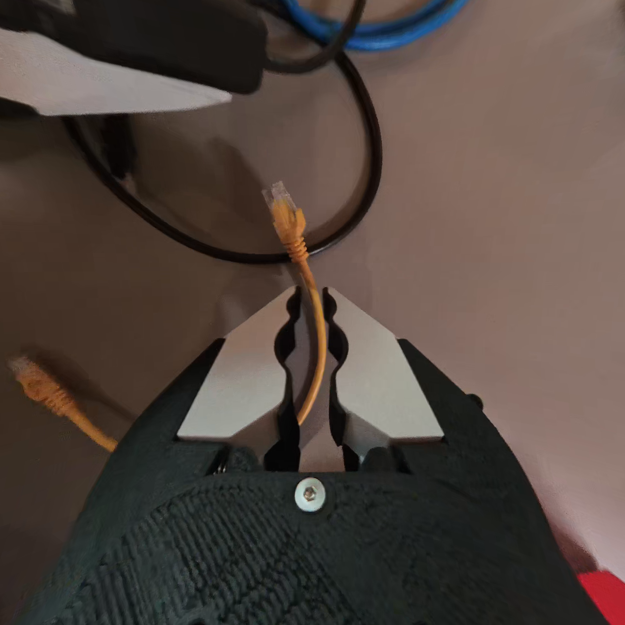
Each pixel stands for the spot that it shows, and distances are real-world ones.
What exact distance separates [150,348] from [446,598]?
0.548 ft

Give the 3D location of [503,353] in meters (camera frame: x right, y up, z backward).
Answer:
(0.139, -0.029, -0.191)

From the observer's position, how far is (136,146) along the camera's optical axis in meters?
0.147

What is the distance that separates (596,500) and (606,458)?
3.5 cm

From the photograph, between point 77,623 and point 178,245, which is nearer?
point 77,623

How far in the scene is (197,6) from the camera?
6.4 cm

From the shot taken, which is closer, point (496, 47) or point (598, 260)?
point (496, 47)

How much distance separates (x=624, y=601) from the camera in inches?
7.41

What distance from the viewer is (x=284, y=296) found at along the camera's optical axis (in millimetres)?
123

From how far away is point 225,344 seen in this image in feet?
0.306

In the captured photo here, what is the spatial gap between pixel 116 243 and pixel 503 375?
26.9 centimetres

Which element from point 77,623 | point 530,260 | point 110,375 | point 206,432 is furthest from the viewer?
point 530,260

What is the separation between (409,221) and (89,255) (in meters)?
0.194

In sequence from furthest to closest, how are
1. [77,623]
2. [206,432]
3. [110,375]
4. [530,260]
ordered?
[530,260] > [110,375] > [206,432] > [77,623]

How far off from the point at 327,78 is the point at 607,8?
0.675ft

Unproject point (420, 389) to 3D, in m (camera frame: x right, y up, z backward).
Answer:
(0.031, -0.022, -0.076)

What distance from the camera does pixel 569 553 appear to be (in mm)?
212

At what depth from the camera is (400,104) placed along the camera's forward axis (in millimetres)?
166

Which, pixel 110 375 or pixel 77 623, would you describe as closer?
pixel 77 623

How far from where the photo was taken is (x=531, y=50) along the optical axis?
175 mm

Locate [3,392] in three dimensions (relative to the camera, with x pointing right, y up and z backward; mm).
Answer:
(-172, -45, -147)

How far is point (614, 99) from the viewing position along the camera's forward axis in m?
0.187

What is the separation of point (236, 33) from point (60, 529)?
257 mm
